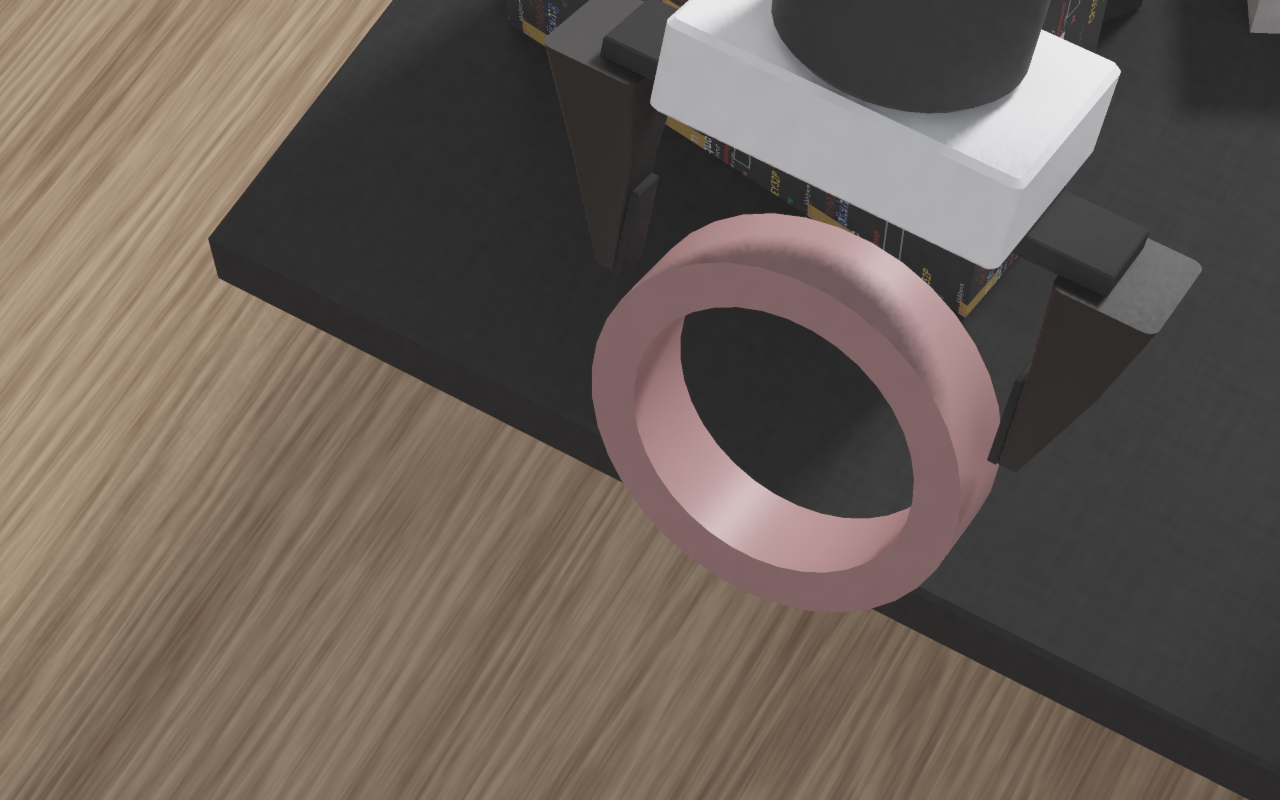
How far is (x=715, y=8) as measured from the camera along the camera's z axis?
1.955ft

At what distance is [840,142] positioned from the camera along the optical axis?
23.01 inches

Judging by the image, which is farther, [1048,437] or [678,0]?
[678,0]

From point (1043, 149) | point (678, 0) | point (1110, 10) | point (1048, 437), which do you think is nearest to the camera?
point (1043, 149)

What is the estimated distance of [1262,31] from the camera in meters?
1.00

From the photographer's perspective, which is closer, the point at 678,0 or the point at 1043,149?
the point at 1043,149

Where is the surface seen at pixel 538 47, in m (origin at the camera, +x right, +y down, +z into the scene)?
(-0.037, -0.128, 0.999)

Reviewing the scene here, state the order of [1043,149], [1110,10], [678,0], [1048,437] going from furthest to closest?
[1110,10] → [678,0] → [1048,437] → [1043,149]

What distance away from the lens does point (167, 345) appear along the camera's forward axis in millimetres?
1773

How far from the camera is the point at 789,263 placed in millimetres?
638

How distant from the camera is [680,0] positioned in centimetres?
91.3

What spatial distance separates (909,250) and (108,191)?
1008 millimetres

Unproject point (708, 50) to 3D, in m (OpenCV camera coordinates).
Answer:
(0.015, -0.075, 0.589)

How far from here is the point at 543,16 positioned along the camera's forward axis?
0.98 m

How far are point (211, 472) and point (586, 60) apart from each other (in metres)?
1.14

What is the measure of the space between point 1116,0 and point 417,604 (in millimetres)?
800

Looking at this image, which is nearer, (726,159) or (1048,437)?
(1048,437)

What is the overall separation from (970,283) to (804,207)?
0.07 metres

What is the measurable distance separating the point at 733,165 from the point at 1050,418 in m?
0.36

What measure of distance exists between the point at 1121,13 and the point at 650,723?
740mm

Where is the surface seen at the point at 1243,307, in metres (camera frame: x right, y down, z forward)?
(0.207, -0.032, 0.942)

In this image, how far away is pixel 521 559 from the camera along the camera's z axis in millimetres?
1696

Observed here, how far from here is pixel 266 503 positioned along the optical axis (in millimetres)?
1716
